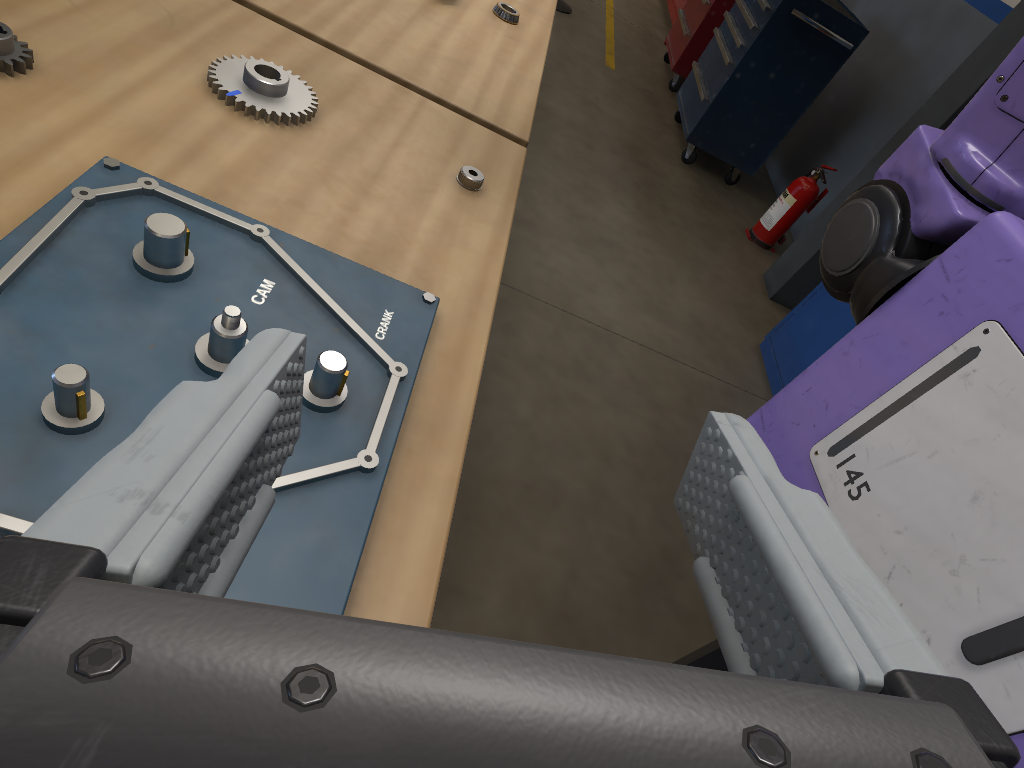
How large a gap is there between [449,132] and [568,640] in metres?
1.108

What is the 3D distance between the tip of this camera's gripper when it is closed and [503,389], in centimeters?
169.9

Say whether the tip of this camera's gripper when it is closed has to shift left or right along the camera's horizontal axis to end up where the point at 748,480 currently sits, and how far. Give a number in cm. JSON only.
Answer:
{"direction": "right", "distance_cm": 4.9}

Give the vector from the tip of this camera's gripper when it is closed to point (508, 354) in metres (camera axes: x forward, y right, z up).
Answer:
(1.805, -0.009, 0.101)

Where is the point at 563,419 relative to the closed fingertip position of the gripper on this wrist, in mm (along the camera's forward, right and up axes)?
(1728, 155, -96)

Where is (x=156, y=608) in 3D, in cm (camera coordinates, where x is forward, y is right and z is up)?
(6.0, -3.4, -2.1)

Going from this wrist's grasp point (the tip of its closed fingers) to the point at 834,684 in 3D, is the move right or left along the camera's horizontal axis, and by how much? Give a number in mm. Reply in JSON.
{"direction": "right", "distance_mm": 47}

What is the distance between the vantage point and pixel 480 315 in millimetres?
650

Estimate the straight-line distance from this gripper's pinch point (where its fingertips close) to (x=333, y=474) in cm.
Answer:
31.5

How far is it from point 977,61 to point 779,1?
105.2 cm

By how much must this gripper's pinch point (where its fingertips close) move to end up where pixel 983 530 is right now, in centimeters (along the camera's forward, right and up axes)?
(18.6, 25.5, -6.9)

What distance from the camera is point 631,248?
8.960 ft

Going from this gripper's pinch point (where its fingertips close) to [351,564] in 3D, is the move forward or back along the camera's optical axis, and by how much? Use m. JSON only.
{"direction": "forward", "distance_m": 0.256}

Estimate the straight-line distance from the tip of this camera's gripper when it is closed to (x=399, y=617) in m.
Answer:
0.312

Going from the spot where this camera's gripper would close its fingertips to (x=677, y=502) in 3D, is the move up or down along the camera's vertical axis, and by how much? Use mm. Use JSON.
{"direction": "down", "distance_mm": 20}

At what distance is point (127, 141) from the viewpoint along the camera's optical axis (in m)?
0.589

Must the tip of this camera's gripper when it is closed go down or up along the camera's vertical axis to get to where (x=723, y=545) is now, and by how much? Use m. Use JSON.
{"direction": "down", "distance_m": 0.024}

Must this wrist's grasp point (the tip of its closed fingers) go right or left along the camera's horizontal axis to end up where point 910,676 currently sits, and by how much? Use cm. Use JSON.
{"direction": "right", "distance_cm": 5.5}

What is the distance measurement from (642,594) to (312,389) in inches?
52.83

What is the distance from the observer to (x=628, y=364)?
7.195 ft
